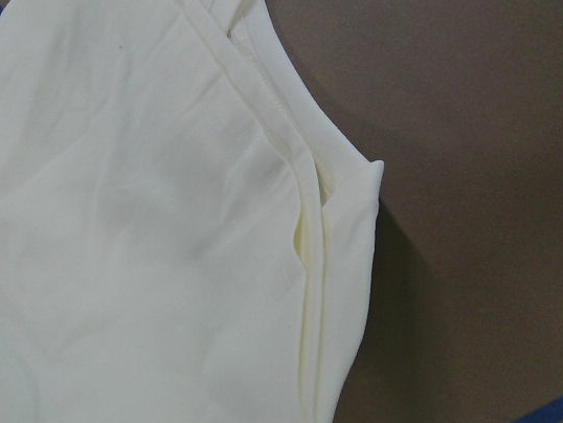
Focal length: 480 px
For the log: distance between the surface at column 67, row 331 and the surface at column 71, row 394 in cm? Approx. 4.2 cm.
Guess how far the surface at column 437, row 320 is from the lens. Give it in cm. Approx. 26.6 cm.
Checking: how far is the surface at column 71, row 394 from my camera right now in cm? Approx. 32.9 cm.
How far does the surface at column 263, row 140 lie from the point of view of this shot in cm? Approx. 29.3 cm.
What's the depth of the surface at column 153, row 379 in this frame in cm? Approx. 30.7 cm.
Along the viewing direction, how far away is the surface at column 67, row 331 in cm? Approx. 33.8 cm.
Estimate the distance between the camera and the surface at column 154, row 185. Give it in cm. Approx. 31.5 cm.
